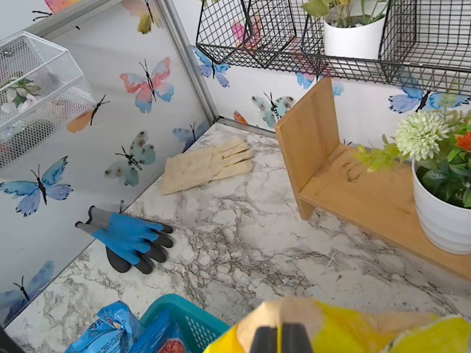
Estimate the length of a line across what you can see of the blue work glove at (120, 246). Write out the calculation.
Physical size ≈ 11.1 cm
Edges: (115, 268), (128, 216)
Size in pixels = √((128 − 115)² + (268 − 216)²) = 54 px
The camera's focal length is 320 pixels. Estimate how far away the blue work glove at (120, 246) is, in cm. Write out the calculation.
Depth = focal length × physical size ÷ size in pixels = 320 × 11.1 ÷ 54 = 65.8 cm
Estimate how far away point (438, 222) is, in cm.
39.5
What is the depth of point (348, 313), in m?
0.122
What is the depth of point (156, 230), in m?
0.682
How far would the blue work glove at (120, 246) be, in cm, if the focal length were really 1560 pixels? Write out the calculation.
Depth = focal length × physical size ÷ size in pixels = 1560 × 11.1 ÷ 54 = 320.7 cm
